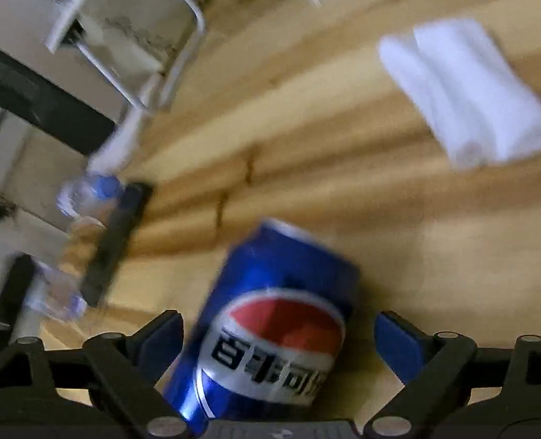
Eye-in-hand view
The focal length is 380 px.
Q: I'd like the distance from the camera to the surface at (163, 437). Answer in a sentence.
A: The surface at (163, 437) is at a depth of 5 cm.
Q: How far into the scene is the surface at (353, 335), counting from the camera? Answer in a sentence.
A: By my estimate, the surface at (353, 335) is 17 cm from the camera.
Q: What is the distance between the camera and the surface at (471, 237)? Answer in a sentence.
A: The surface at (471, 237) appears at a camera distance of 15 cm.
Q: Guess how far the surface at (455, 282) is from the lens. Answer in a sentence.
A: The surface at (455, 282) is at a depth of 15 cm.
